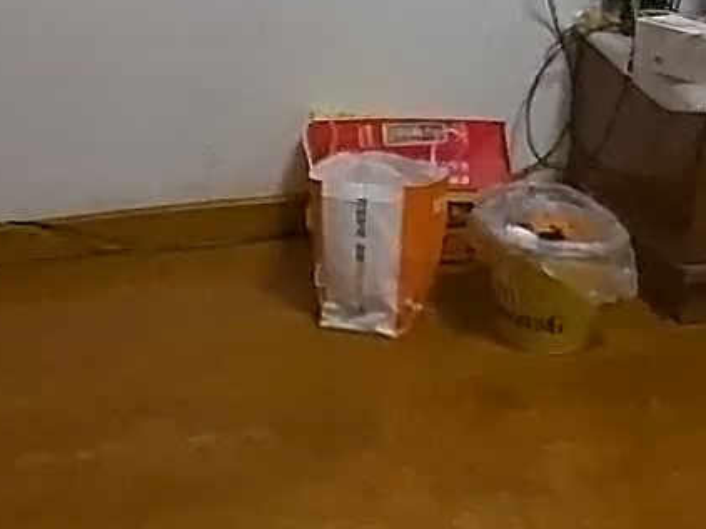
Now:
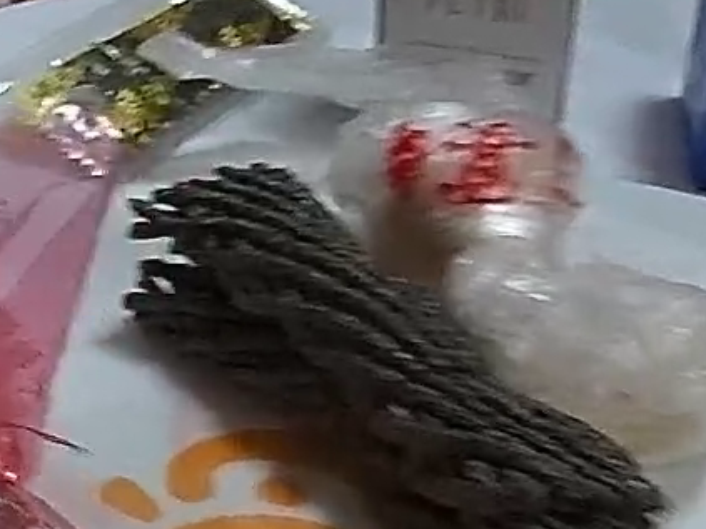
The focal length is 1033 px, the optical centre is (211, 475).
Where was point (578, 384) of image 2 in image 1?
out of view
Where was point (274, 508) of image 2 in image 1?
out of view
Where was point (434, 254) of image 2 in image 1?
out of view
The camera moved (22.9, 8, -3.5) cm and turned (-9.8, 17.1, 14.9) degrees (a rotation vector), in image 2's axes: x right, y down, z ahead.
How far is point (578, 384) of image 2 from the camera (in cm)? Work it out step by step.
Same point in image 1: out of view, so can't triangulate
Depth: about 17.8 cm
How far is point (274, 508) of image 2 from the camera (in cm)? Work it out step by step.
Same point in image 1: out of view, so can't triangulate
Depth: about 19.7 cm
